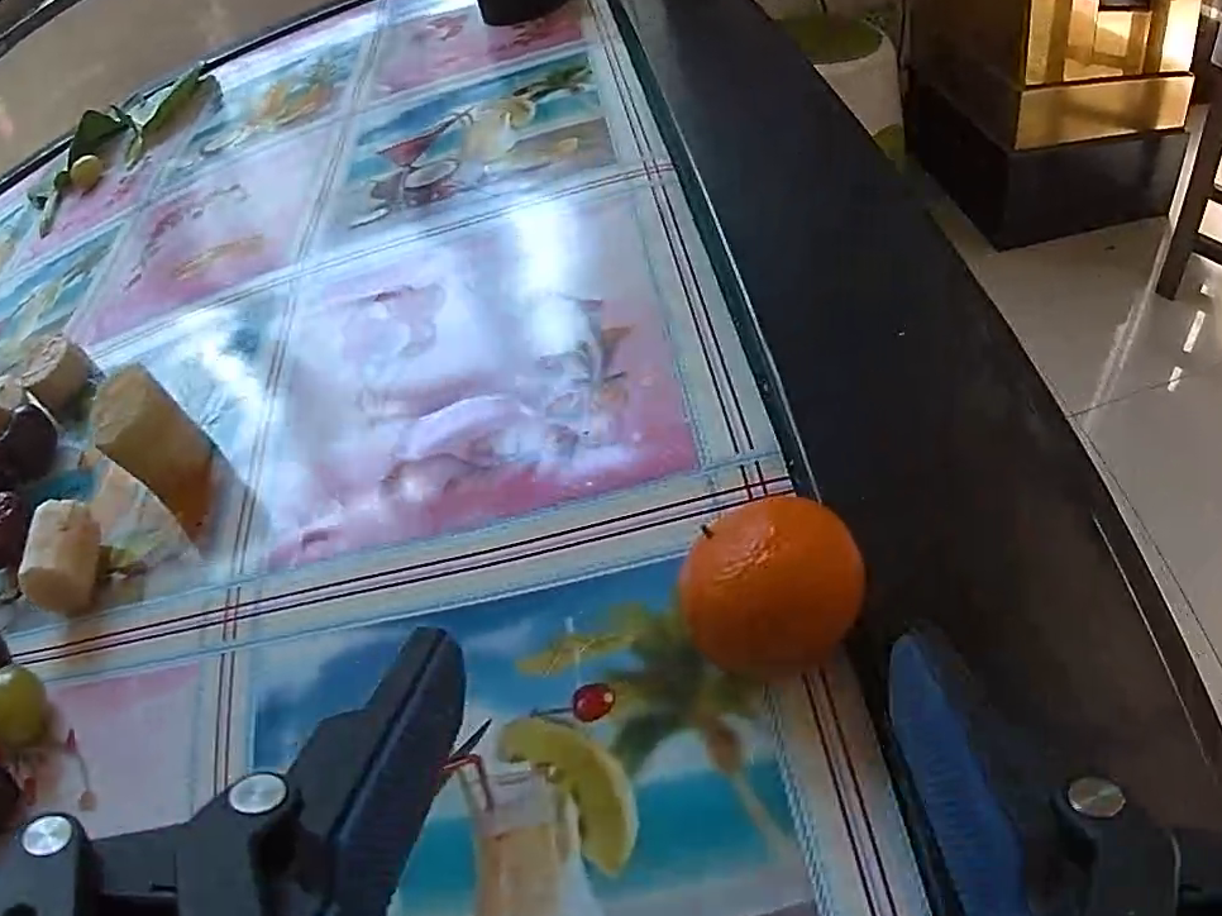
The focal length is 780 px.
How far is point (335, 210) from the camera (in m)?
0.294
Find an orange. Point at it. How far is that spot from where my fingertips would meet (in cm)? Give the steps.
Where the fingertips would meet: at (678, 660), depth ≈ 12.9 cm
Orange: at (769, 591), depth ≈ 13.2 cm
Forward = object depth - fingertip depth = 13.2 - 12.9 = 0.3 cm
Right of the fingertips ≈ 1.6 cm
Down from the fingertips ≈ -1.1 cm
Total distance = sqrt(forward^2 + right^2 + down^2) = sqrt(0.3^2 + 1.6^2 + (-1.1)^2) = 2.0 cm
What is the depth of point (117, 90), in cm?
98.9
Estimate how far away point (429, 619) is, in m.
0.170
